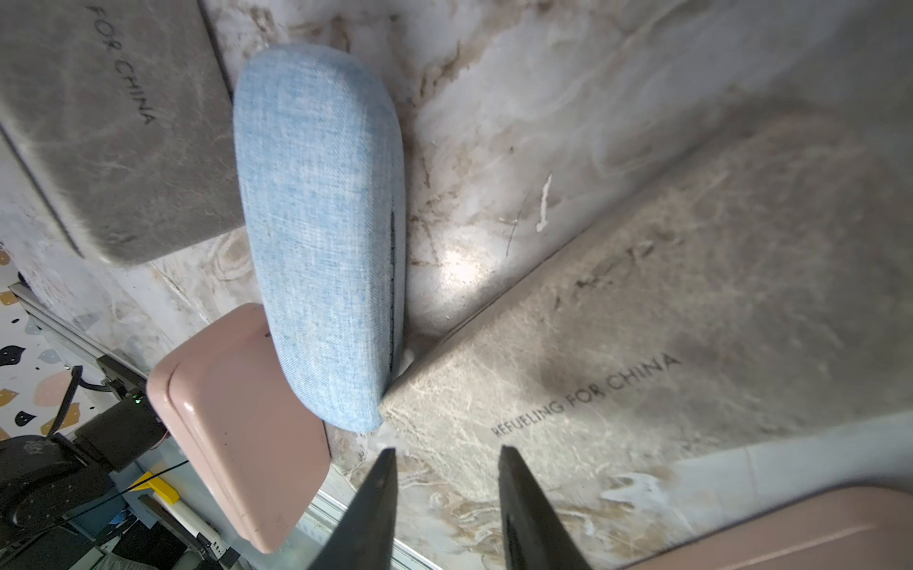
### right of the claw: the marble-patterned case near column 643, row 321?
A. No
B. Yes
B. Yes

